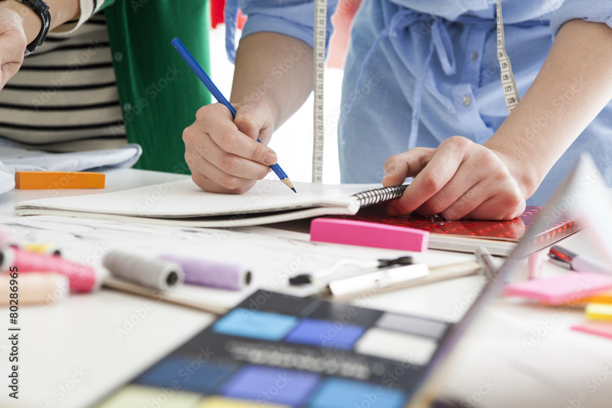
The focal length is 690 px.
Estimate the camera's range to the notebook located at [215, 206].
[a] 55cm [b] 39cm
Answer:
[a] 55cm
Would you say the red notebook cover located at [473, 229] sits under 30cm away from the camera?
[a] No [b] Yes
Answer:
[a] No
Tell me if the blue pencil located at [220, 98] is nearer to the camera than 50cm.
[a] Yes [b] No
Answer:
[b] No
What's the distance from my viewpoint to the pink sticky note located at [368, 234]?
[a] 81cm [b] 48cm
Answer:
[b] 48cm
